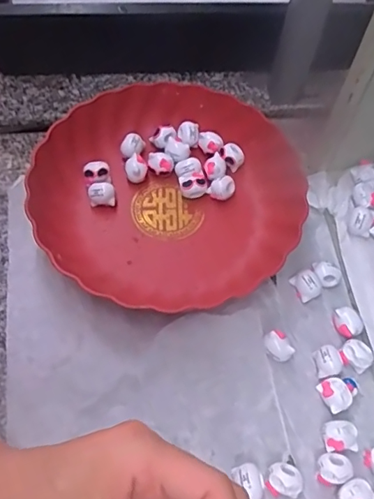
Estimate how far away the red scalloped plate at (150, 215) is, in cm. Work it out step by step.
Edge pixels: (25, 197), (307, 197)
Physical size ≈ 26.5 cm
Size in the image = 307 - 25 = 282 px
Focal length ≈ 500 px
Distance = focal length · physical size / size in the image = 500 · 26.5 / 282 = 47.0 cm
